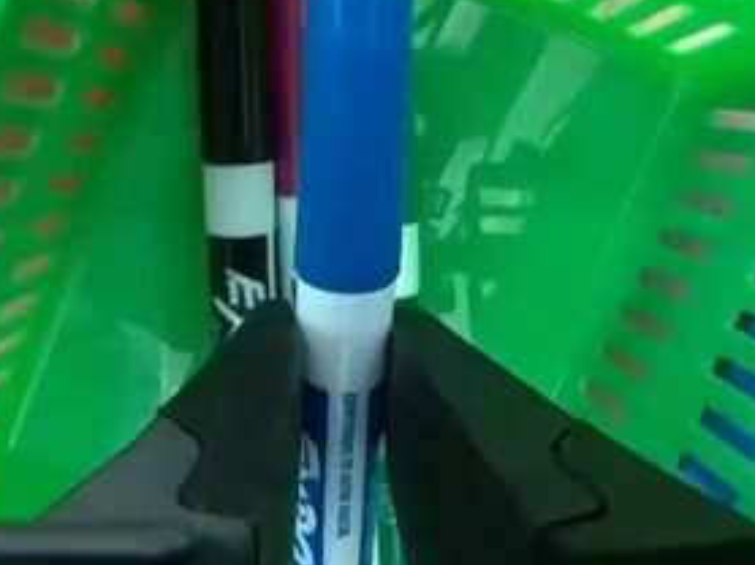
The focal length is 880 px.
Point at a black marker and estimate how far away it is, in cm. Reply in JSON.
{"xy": [232, 85], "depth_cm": 12.9}
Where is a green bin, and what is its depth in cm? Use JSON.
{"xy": [702, 85], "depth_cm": 14.2}
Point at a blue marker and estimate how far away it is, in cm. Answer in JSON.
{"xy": [348, 110], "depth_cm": 8.7}
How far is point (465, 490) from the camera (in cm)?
7.4
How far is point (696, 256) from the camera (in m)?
0.135
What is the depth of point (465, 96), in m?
0.145
